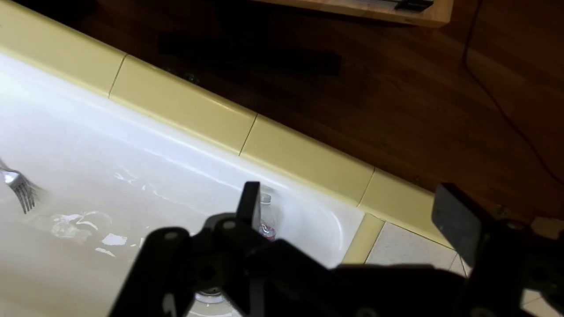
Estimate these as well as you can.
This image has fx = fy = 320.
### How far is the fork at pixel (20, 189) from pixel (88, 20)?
Measured point to point, the fork at pixel (20, 189) and pixel (88, 20) are 1016 mm apart.

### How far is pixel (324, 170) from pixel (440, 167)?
Measured point to point, pixel (324, 170) and pixel (440, 167) are 1271 mm apart.

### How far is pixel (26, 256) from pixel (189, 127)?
Measured point to point, pixel (26, 256) and pixel (189, 127) are 467 mm apart.

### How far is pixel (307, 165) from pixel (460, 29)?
Measured point to point, pixel (307, 165) and pixel (460, 29) are 1337 mm apart.

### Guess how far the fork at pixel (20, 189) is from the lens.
Relative to the camera, the fork at pixel (20, 189) sits at a depth of 559 mm.

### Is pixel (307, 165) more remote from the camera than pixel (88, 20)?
no

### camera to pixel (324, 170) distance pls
Pixel (324, 170) lies at roughly 396 mm from the camera.

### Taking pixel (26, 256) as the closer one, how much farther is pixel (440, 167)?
The difference in camera distance, pixel (440, 167) minus pixel (26, 256), is 889 mm.

